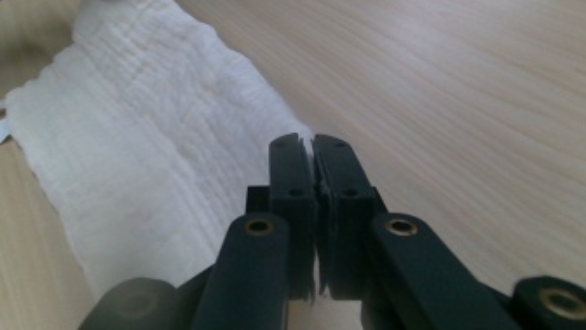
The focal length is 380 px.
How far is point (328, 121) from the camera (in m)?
0.237
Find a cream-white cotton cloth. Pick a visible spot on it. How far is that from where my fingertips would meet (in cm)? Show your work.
Where the fingertips would meet: at (303, 164), depth ≈ 11.2 cm
Cream-white cotton cloth: at (149, 117), depth ≈ 24.5 cm
Ahead = object depth − fingertip depth = 24.5 − 11.2 = 13.3 cm
Right of the fingertips ≈ -8.9 cm
Down from the fingertips ≈ -2.3 cm
Distance = √(ahead² + right² + down²) = √(13.3² + (-8.9)² + (-2.3)²) = 16.2 cm
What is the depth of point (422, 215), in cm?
18.7
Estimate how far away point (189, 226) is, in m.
0.197
